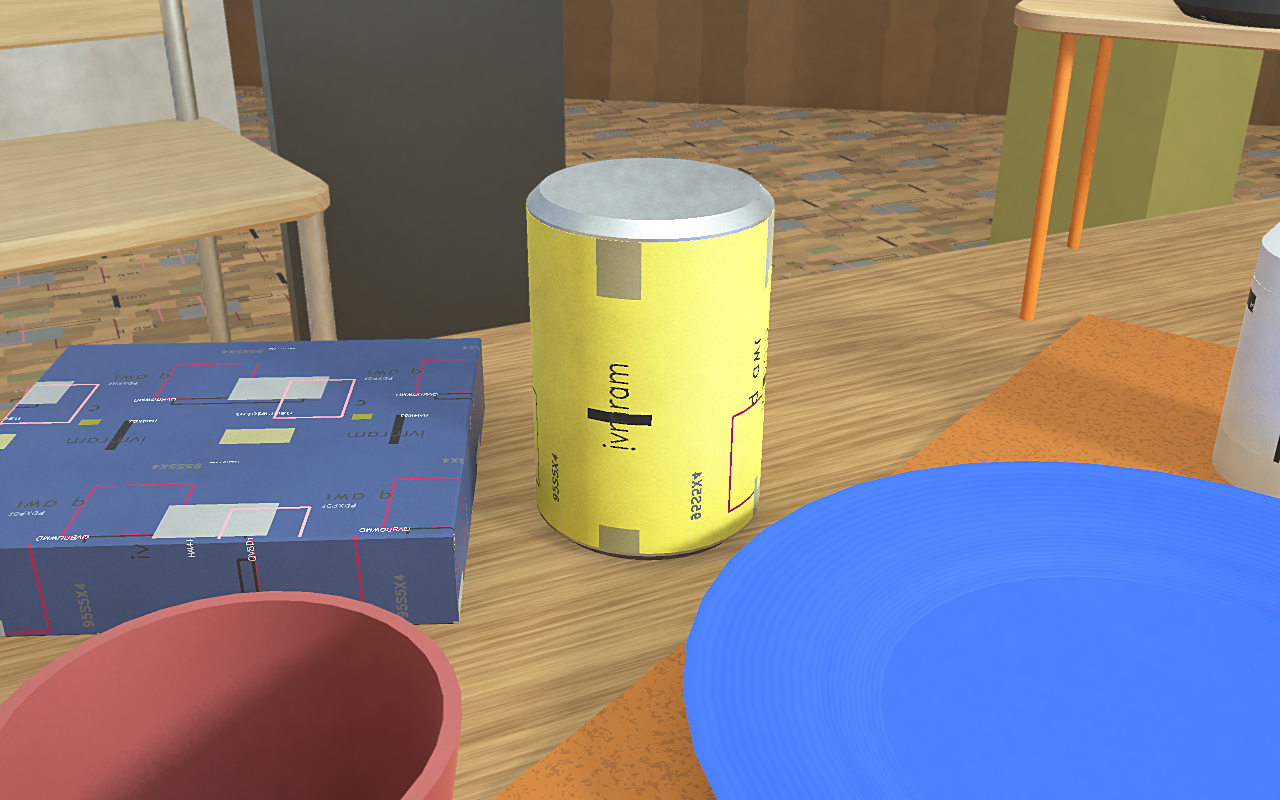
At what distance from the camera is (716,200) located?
0.361 metres

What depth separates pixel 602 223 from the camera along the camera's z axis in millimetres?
346

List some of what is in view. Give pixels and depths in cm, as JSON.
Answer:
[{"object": "box", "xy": [239, 478], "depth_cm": 37.5}]

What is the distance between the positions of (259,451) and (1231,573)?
0.295 m

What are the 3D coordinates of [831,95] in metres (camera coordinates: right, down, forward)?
(0.568, -0.903, 3.725)

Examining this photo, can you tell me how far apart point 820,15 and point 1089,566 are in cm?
347.9

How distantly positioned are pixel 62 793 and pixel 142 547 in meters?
0.137

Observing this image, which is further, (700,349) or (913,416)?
(913,416)

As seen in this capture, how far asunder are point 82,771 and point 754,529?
9.19 inches

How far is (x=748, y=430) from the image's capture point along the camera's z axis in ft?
1.264

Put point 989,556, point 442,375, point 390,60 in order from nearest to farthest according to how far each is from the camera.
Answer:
1. point 989,556
2. point 442,375
3. point 390,60

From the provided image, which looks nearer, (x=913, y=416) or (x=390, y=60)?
(x=913, y=416)

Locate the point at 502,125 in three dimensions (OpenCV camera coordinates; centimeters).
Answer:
(-19.7, -39.3, 179.9)

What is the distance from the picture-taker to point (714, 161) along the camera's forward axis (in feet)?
10.482

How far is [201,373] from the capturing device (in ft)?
1.451

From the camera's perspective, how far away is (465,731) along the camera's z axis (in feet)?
1.048

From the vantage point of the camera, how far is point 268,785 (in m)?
0.244

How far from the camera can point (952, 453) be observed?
0.451 m
